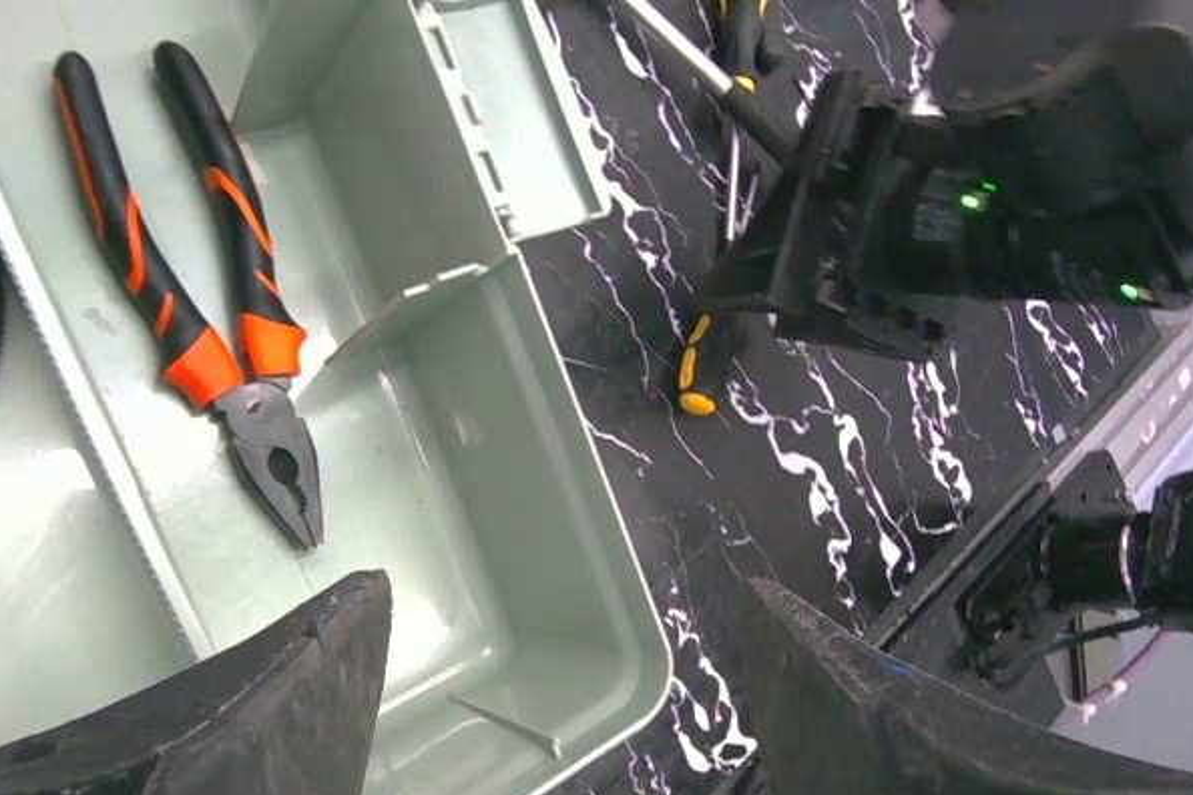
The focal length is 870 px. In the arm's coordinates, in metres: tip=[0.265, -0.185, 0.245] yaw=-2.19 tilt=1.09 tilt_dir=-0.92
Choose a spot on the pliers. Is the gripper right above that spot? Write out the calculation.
Pliers: pixel (268, 436)
Spot straight below the gripper: (286, 599)
Error right in the image: about -0.013 m
Error up in the image: about 0.062 m
Image right, in the arm's axes = (cos(yaw), sin(yaw)) = (cos(-2.19), sin(-2.19)) = (-0.580, -0.814)
Image up, in the arm's axes = (-sin(yaw), cos(yaw)) = (0.814, -0.580)
Move = error right * image right + error up * image up = -0.013 * (-0.580, -0.814) + 0.062 * (0.814, -0.580) = (0.058, -0.025) m
Target = tip + move = (0.265, -0.185) + (0.058, -0.025) = (0.323, -0.210) m
Distance to move = sqrt(0.058^2 + (-0.025)^2) = 0.063 m
Lined up (within 0.02 m)? 0.063 >= 0.02, so no
